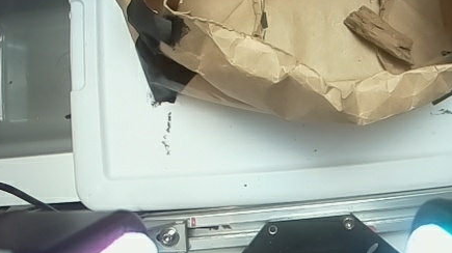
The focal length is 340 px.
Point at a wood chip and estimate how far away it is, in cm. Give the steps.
Position in the image: (380, 33)
Edges: (351, 12), (411, 58)
Span in pixels = sqrt((411 - 351)^2 + (58 - 12)^2) = 76 px
True span: about 6.4 cm
Distance = focal length * true span / span in pixels = 340 * 6.4 / 76 = 28.6 cm
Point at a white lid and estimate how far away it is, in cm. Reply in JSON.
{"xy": [298, 148], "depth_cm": 29.7}
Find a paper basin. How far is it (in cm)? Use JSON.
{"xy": [298, 79], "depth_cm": 18.8}
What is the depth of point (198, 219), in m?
0.294
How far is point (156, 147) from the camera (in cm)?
30.0
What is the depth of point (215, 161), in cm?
29.8
